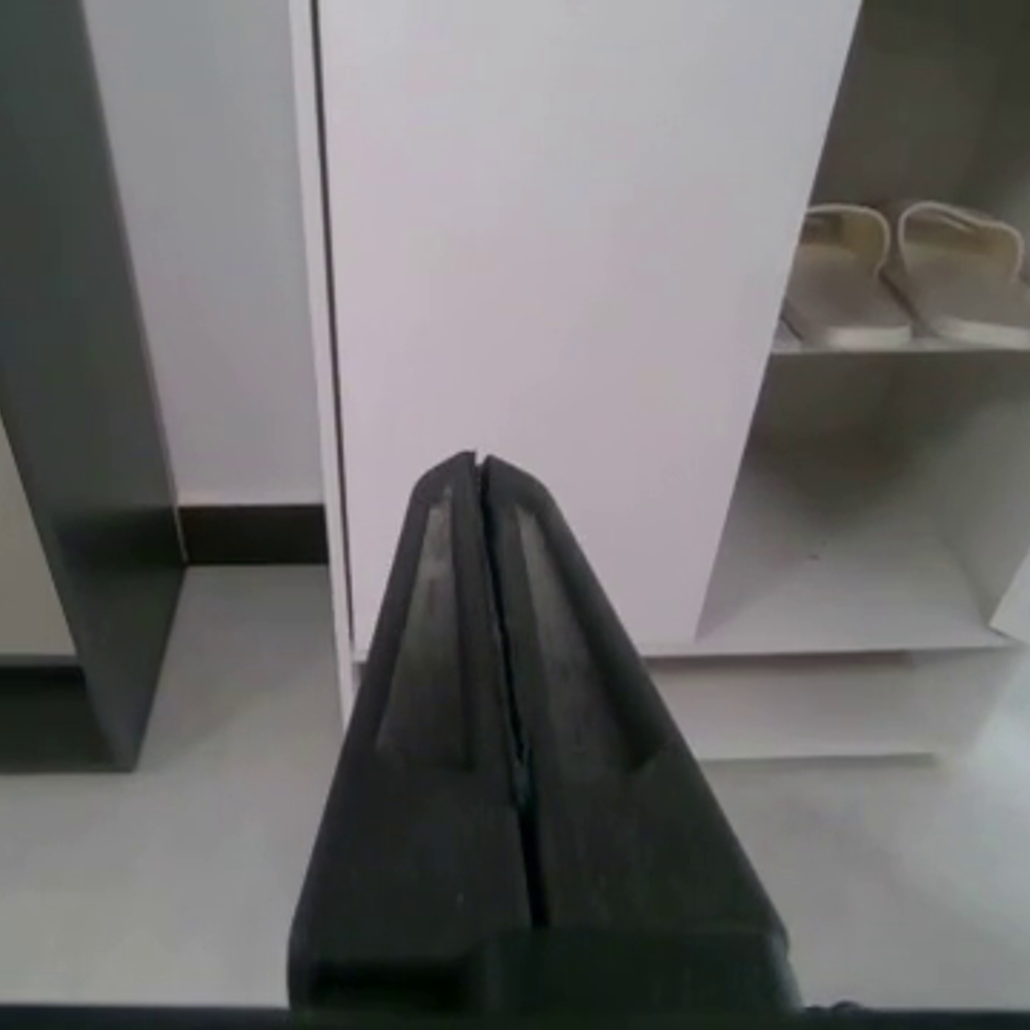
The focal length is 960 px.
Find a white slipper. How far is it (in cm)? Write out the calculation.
Position in the image: (957, 261)
Opposite edges: (891, 267), (1019, 280)
Apparent size = √((1019 - 891)² + (280 - 267)²) = 129 px
Physical size ≈ 8.2 cm
Distance = focal length × physical size / apparent size = 960 × 8.2 / 129 = 61.0 cm
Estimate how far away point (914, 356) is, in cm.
77.9
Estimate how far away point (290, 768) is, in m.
0.767
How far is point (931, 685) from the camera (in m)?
0.733
